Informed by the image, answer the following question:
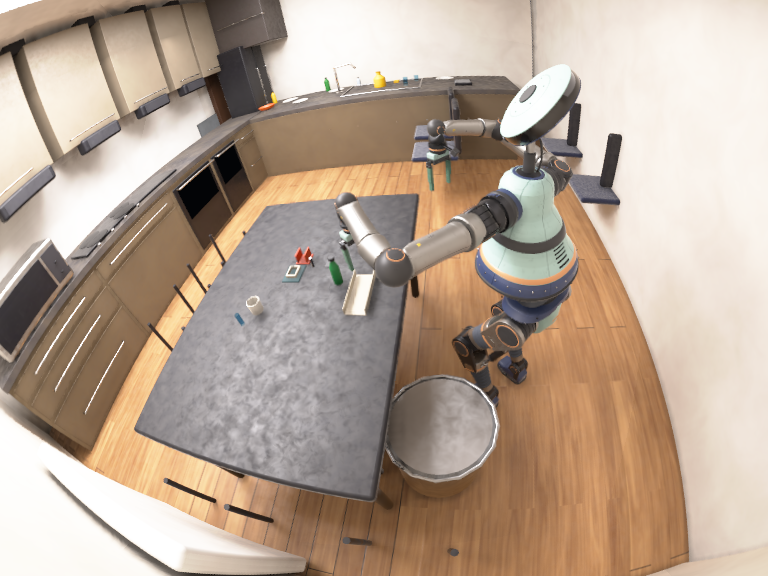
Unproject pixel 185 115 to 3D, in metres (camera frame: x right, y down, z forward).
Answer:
(-2.717, -2.361, 3.503)

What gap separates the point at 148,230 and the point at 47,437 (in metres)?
2.10

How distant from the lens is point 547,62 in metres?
3.08

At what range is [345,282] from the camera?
136.8 cm

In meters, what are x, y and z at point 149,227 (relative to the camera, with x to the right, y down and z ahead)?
(-2.089, -0.539, 2.383)

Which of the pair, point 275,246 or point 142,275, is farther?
point 142,275

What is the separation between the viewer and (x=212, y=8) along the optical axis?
2925 mm

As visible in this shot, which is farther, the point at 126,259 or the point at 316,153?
the point at 316,153

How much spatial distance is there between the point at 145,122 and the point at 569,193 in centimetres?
491.6

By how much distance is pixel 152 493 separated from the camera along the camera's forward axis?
1.42m

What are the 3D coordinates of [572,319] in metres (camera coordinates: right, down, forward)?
(1.252, 0.209, 1.934)

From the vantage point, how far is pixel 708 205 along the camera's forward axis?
3.361 feet

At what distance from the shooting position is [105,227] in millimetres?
2073

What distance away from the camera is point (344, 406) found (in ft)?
3.17

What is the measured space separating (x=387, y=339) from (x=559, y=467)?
114.4 cm

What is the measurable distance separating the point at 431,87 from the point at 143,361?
4137 millimetres

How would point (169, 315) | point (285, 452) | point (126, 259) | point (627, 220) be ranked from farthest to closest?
1. point (169, 315)
2. point (126, 259)
3. point (627, 220)
4. point (285, 452)

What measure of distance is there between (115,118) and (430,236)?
134.79 inches

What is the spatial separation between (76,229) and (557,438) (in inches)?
165.34

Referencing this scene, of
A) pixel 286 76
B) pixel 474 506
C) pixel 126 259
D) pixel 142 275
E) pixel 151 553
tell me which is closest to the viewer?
pixel 151 553

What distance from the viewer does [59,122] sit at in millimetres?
1545

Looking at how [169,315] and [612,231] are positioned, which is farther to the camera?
[169,315]

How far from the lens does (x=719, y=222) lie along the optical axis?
37.61 inches
